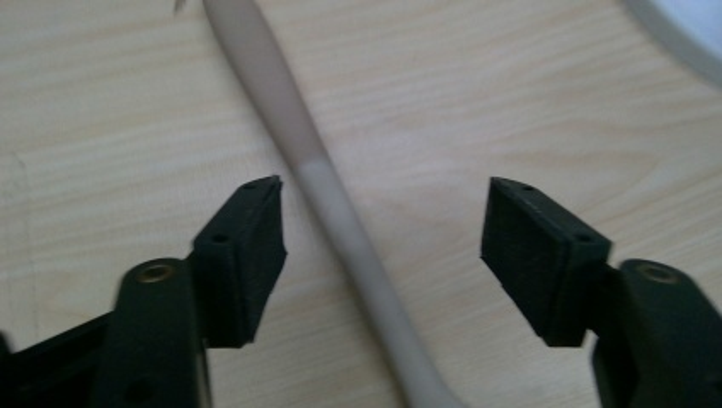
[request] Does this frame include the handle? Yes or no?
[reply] Yes.
